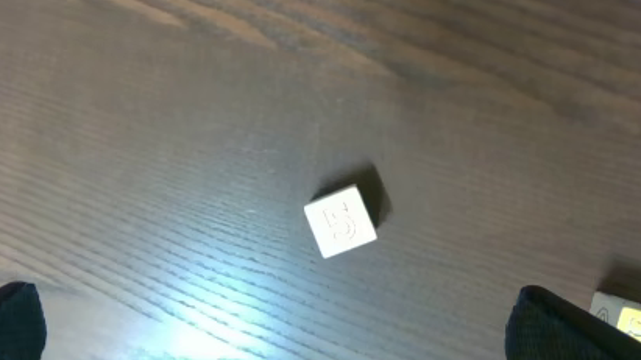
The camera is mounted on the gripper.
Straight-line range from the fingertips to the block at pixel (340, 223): 18.0 cm.
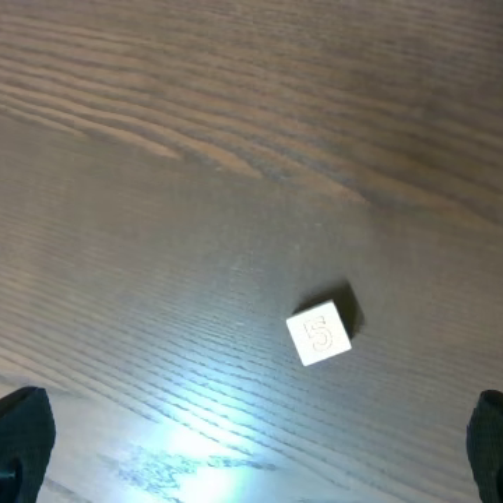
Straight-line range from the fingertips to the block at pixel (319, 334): 18.0 cm.
